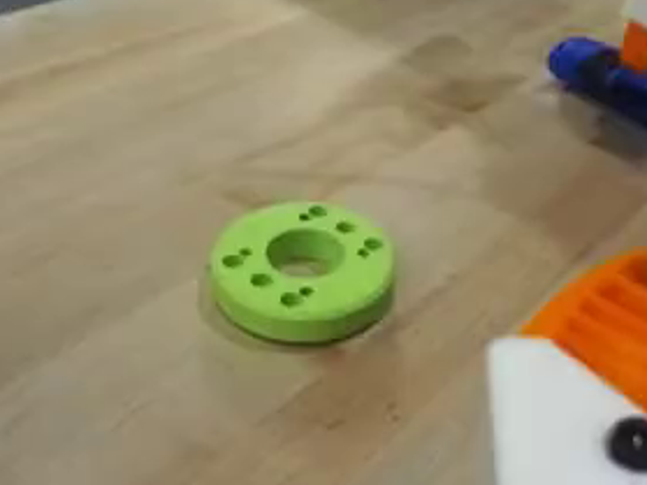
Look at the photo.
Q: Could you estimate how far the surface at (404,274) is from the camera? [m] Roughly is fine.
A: 0.44 meters.
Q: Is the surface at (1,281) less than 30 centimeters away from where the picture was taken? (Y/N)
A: N.
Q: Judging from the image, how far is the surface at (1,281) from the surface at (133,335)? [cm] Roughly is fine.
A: 7 centimeters.
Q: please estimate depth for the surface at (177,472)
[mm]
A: 340 millimeters.
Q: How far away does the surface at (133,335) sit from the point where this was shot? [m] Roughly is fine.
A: 0.40 meters.
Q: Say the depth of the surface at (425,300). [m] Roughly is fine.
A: 0.42 meters.
